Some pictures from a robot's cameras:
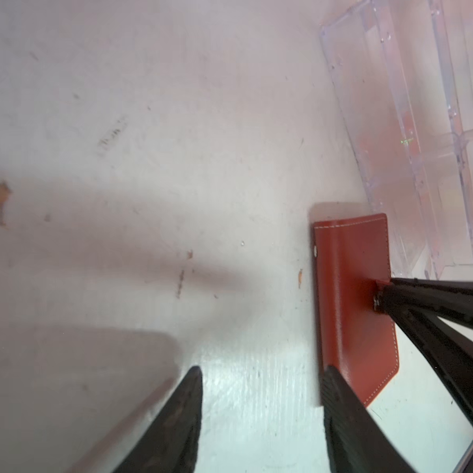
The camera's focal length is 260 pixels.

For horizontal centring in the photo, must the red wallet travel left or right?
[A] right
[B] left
B
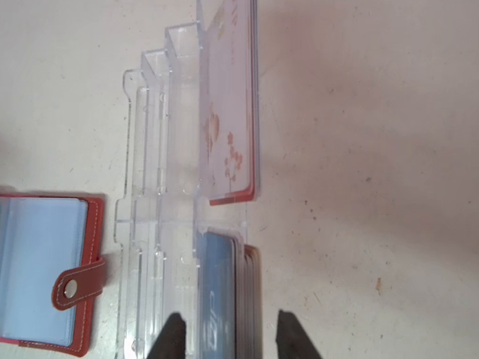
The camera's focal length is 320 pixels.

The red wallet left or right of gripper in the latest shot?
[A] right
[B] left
B
